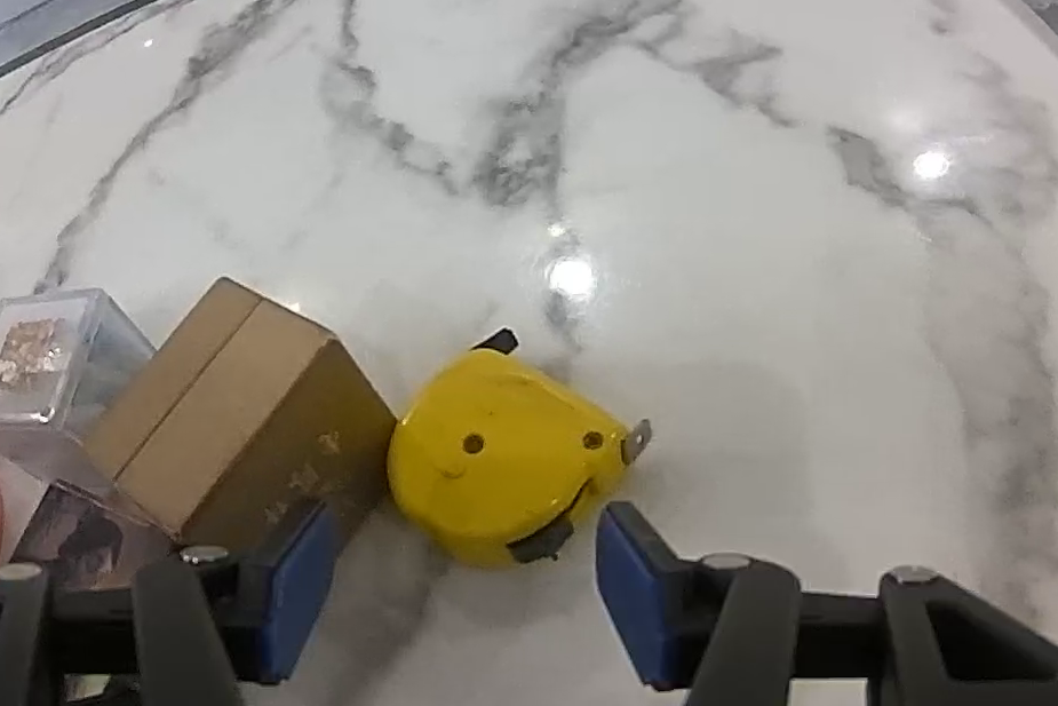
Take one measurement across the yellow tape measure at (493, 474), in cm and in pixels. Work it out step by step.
Real size ≈ 5.0 cm
Opposite edges: (443, 549), (557, 381)
Apparent size = sqrt((557 - 443)^2 + (549 - 381)^2) = 203 px
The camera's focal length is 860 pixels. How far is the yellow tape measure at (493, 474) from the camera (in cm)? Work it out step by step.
Distance from the camera = focal length * real size / apparent size = 860 * 5.0 / 203 = 21.2 cm
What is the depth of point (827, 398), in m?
0.210
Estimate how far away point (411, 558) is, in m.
0.217
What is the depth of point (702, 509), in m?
0.203
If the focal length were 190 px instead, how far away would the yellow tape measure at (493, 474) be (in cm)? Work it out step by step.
Distance from the camera = focal length * real size / apparent size = 190 * 5.0 / 203 = 4.7 cm
